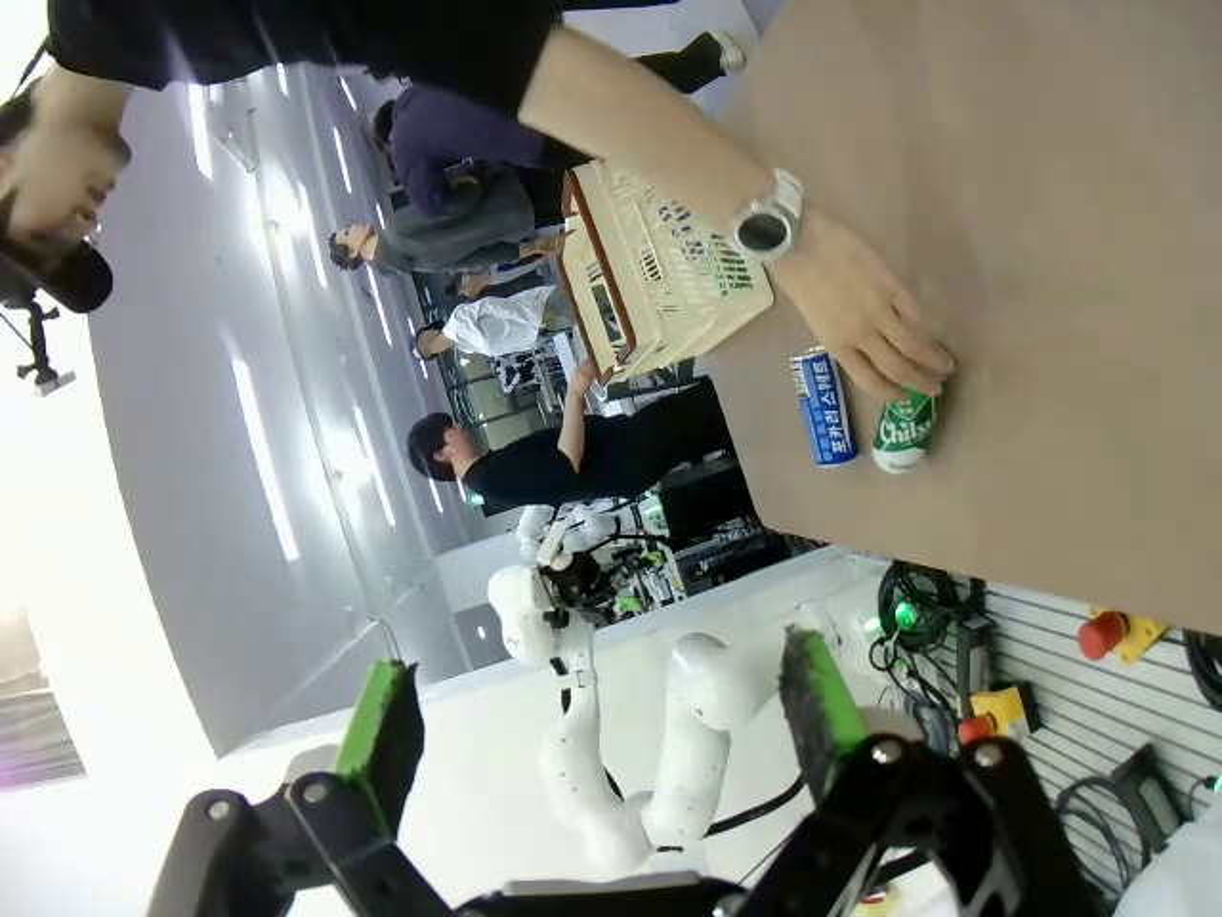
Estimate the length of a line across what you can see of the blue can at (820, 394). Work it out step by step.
Real size ≈ 13.2 cm
Endpoints: (809, 351), (839, 462)
Size in the image = √((839 − 809)² + (462 − 351)²) = 115 px
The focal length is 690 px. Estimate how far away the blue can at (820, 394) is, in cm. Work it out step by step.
Depth = focal length × real size / size in the image = 690 × 13.2 / 115 = 79.2 cm
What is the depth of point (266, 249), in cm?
379.6
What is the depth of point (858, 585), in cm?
108.3
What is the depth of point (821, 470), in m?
0.91
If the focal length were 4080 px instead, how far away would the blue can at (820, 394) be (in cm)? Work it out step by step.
Depth = focal length × real size / size in the image = 4080 × 13.2 / 115 = 468.3 cm
